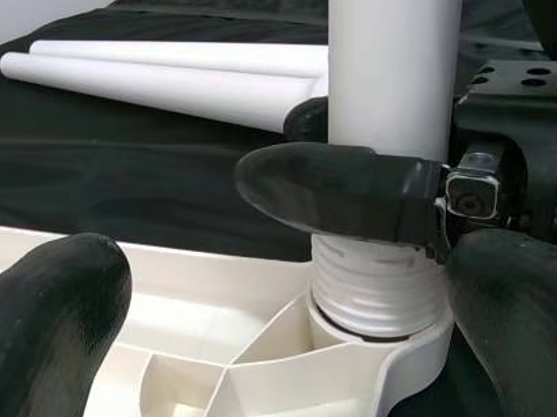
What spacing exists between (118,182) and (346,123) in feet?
0.72

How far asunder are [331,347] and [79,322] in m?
0.12

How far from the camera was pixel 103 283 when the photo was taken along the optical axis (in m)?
0.08

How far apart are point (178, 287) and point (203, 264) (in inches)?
0.85

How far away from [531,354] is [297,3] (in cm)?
53.2

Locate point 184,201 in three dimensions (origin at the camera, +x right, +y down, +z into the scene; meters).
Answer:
(-0.054, -0.004, 0.316)

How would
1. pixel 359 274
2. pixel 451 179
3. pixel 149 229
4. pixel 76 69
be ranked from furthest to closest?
pixel 76 69 > pixel 149 229 > pixel 359 274 > pixel 451 179

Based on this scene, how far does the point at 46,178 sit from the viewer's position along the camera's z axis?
1.159 ft

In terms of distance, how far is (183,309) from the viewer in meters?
0.25

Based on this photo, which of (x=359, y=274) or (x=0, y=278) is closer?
(x=0, y=278)

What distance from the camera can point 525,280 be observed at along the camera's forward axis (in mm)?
80

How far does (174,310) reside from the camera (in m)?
0.25

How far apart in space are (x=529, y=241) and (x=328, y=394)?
4.82 inches

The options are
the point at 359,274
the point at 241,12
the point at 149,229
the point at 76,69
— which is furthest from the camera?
the point at 241,12

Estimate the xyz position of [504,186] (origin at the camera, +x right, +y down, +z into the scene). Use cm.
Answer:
(5.8, -0.6, 14.4)

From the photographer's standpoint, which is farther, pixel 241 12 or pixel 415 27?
pixel 241 12

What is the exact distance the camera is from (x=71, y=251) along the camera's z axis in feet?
0.27

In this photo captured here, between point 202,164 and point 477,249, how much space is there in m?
0.26

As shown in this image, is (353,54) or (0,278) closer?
(0,278)

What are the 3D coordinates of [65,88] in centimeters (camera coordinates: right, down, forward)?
(-17.5, -9.9, 44.5)

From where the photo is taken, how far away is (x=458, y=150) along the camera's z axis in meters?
0.15

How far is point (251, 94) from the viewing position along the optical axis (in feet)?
1.09

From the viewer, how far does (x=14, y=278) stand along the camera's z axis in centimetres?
7.3
